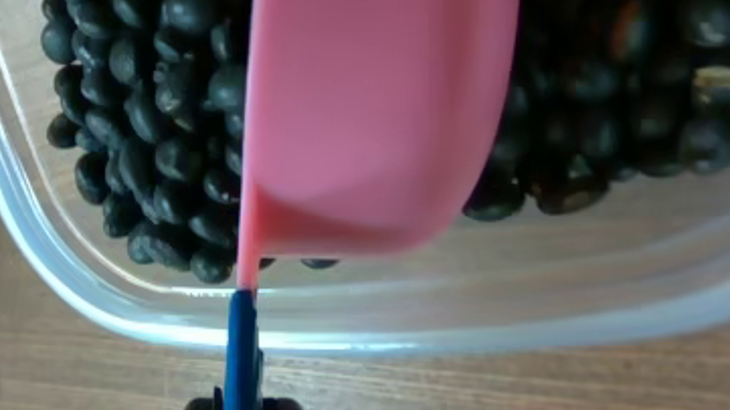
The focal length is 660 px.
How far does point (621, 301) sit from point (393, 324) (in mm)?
34

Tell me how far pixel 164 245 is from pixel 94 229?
0.090 feet

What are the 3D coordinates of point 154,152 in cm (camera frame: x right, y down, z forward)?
(-4.2, -1.0, 12.5)

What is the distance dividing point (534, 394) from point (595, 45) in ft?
0.36

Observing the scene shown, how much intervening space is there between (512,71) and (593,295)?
38 millimetres

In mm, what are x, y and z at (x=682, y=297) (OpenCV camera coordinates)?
(40, 12, 94)

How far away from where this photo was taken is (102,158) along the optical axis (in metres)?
0.14

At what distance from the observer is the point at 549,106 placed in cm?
11.4

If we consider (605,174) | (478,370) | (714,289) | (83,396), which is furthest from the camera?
(83,396)

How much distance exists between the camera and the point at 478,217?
12.1cm

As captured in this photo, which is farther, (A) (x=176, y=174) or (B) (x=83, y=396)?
(B) (x=83, y=396)

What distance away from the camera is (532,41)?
0.11 metres

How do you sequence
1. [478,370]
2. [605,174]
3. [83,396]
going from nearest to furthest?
[605,174], [478,370], [83,396]

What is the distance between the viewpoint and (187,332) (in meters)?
0.13

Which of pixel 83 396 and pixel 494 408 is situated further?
pixel 83 396

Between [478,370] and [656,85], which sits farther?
[478,370]

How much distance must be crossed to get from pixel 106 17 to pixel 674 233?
103mm

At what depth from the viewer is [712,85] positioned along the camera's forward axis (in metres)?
0.10

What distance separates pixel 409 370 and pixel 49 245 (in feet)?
0.37

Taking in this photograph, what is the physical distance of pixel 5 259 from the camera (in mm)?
260

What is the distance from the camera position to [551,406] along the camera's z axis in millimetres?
189

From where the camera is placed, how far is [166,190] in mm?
123

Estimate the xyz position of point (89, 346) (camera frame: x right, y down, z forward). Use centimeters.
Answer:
(-11.3, 5.9, 25.7)
